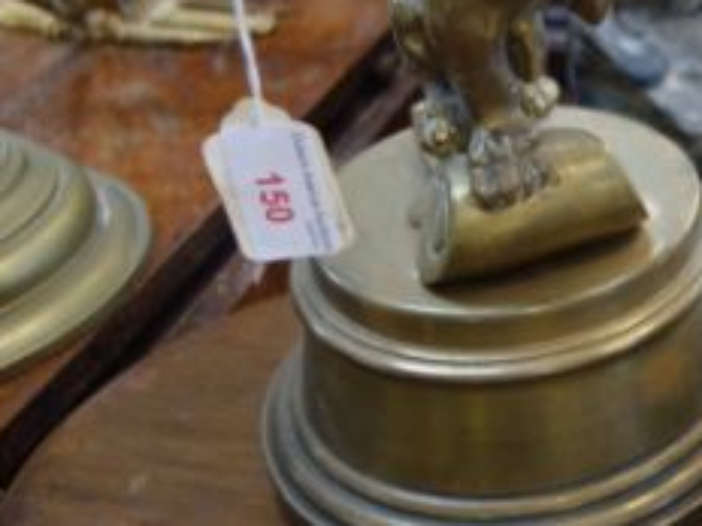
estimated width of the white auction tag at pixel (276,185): 0.029 m
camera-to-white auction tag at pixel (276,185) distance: 0.561 m
